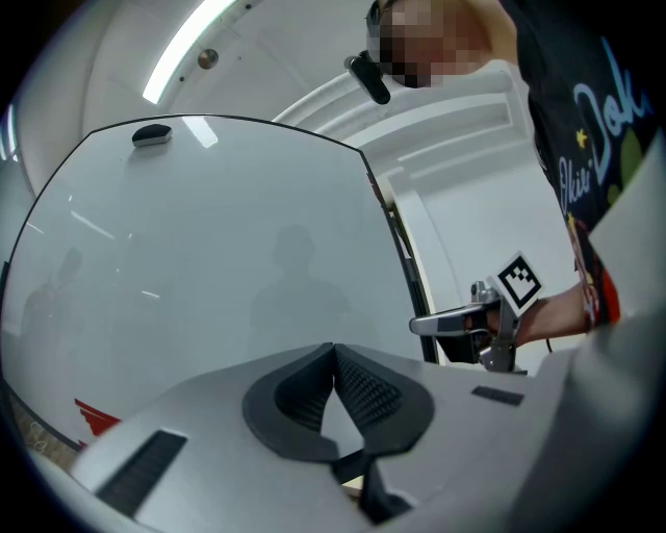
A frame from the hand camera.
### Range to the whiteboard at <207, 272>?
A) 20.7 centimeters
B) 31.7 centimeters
A) 20.7 centimeters

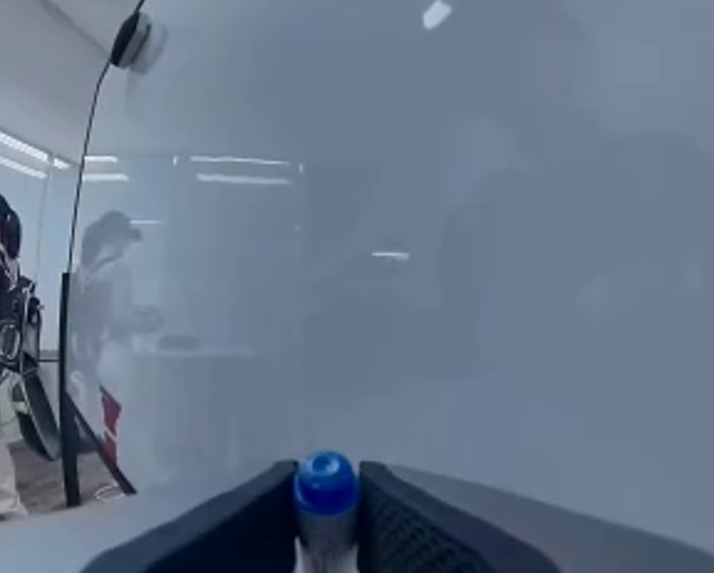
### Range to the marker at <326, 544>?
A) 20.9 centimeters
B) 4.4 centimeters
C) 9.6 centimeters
C) 9.6 centimeters

